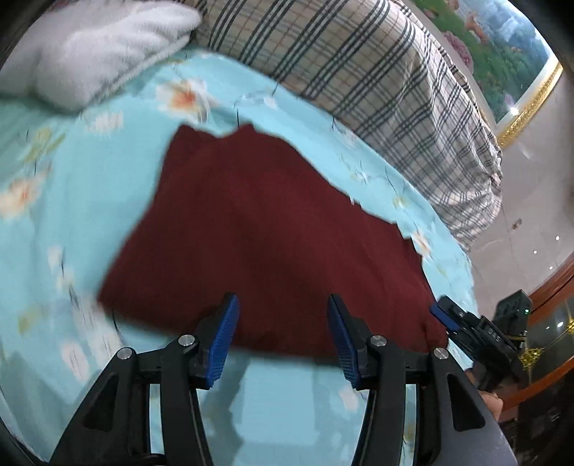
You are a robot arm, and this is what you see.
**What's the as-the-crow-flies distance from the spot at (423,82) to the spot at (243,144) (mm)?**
Just about 448 millimeters.

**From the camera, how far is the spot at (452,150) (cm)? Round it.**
The depth is 47 centimeters.

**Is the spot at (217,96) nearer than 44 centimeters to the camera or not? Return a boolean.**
True

